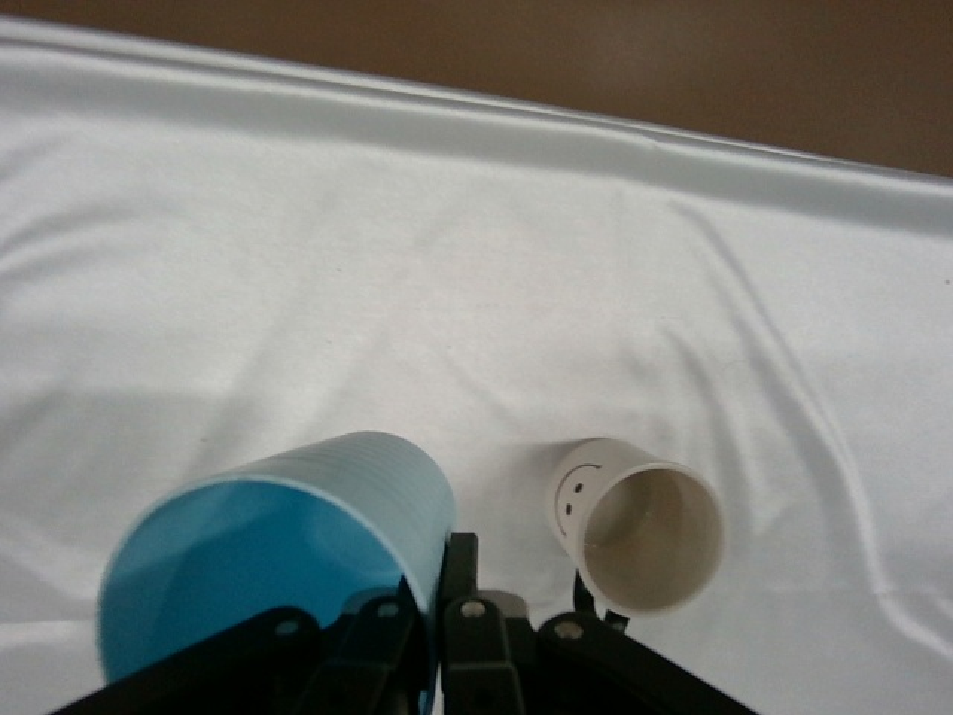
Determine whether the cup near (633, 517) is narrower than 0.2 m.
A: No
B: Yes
B
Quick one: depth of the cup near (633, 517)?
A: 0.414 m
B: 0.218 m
A
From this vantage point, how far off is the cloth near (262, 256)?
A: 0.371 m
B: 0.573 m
A
